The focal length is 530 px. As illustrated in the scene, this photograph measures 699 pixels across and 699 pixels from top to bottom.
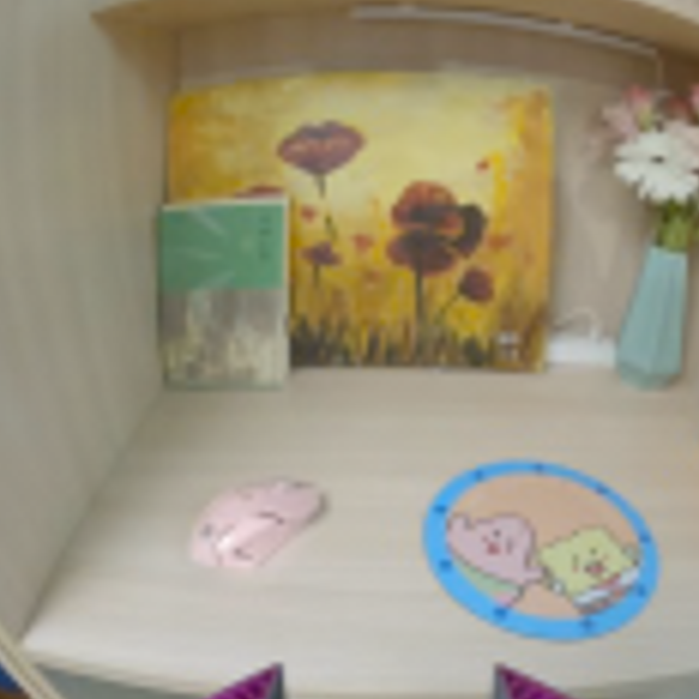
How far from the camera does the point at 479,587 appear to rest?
1.227 feet

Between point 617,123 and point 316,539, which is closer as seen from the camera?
point 316,539

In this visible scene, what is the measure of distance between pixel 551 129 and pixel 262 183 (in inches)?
14.66

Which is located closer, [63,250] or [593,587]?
[593,587]

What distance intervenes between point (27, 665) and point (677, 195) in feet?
2.65

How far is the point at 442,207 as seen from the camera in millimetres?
643

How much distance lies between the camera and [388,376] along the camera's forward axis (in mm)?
690

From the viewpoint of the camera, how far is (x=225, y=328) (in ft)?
2.18

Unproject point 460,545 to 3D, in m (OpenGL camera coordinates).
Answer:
(0.095, -0.163, -0.417)

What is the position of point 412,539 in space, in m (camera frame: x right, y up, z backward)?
(0.054, -0.161, -0.428)

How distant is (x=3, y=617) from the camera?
1.029 ft

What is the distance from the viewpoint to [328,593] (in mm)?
378

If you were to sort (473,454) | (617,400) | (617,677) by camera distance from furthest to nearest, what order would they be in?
(617,400)
(473,454)
(617,677)

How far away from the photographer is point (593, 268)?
71.9cm

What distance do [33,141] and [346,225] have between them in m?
0.40

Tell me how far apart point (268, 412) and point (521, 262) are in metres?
0.37

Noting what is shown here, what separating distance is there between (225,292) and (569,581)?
1.665 ft

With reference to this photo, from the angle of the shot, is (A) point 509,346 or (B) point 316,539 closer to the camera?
(B) point 316,539

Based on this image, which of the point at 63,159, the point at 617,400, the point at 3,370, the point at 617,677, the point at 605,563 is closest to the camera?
the point at 617,677

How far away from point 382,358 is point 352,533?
30.4 cm

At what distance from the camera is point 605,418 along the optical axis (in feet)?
1.94

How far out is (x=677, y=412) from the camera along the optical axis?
602 millimetres

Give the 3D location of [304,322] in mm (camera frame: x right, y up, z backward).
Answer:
(-59, 37, -698)
